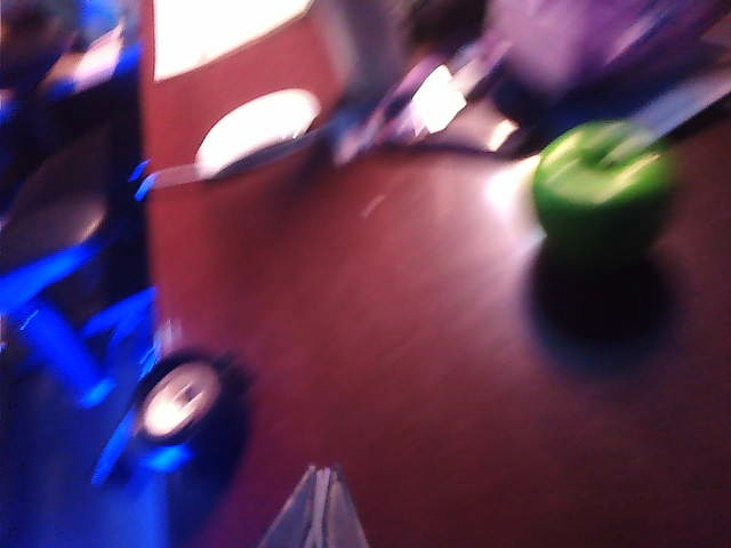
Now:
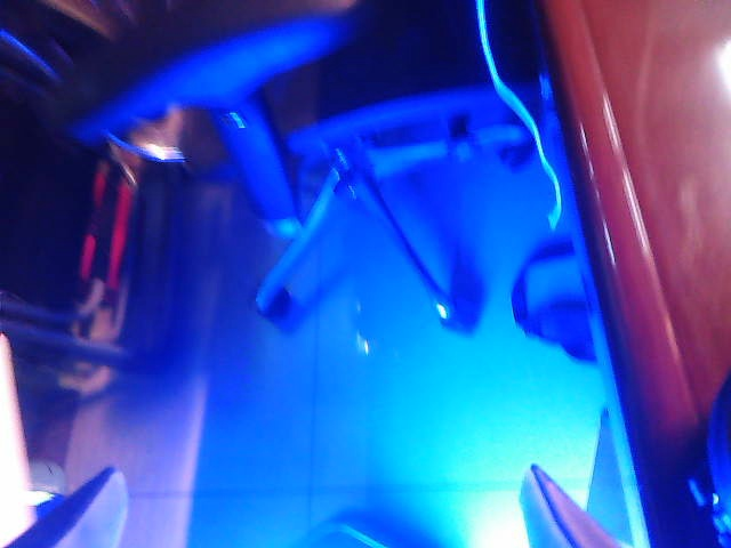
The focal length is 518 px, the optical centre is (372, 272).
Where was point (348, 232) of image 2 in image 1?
hidden
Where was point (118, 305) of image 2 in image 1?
out of view
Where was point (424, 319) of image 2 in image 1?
hidden
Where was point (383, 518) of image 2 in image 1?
out of view
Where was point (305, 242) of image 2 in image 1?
hidden
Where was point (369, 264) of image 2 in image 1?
hidden
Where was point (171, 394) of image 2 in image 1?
out of view
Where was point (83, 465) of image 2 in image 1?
out of view
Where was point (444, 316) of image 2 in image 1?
hidden
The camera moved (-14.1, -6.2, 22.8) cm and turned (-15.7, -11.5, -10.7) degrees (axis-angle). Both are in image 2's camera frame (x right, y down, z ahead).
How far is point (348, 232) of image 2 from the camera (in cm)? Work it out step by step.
Match in image 1: hidden, so can't triangulate
Depth by eye ≈ 115.3 cm
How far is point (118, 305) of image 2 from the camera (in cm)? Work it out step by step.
Match in image 1: out of view, so can't triangulate
Depth by eye ≈ 115.9 cm
